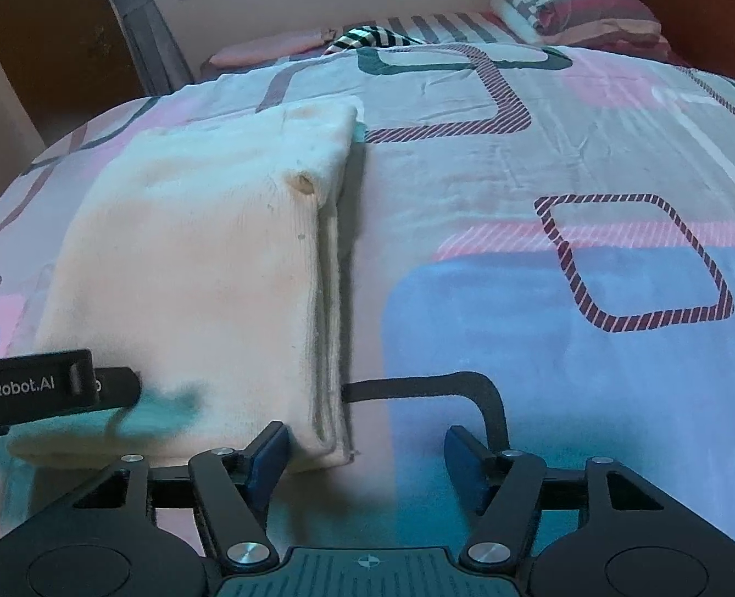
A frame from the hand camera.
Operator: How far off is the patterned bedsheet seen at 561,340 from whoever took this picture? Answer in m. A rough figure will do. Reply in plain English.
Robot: The estimated depth of the patterned bedsheet seen at 561,340 from the camera is 0.17 meters.
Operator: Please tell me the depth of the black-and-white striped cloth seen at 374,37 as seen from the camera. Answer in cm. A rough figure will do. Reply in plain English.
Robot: From where the picture was taken, the black-and-white striped cloth seen at 374,37 is about 83 centimeters away.
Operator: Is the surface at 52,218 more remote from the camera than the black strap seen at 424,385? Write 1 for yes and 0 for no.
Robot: 1
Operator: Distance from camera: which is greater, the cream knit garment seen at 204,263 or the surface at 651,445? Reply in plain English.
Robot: From the camera's viewpoint, the farther of the cream knit garment seen at 204,263 and the surface at 651,445 is the cream knit garment seen at 204,263.
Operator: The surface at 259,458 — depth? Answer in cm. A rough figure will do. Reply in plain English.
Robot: In this image, the depth of the surface at 259,458 is roughly 10 centimeters.
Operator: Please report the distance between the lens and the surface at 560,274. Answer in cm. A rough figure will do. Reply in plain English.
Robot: The surface at 560,274 appears at a camera distance of 19 centimeters.
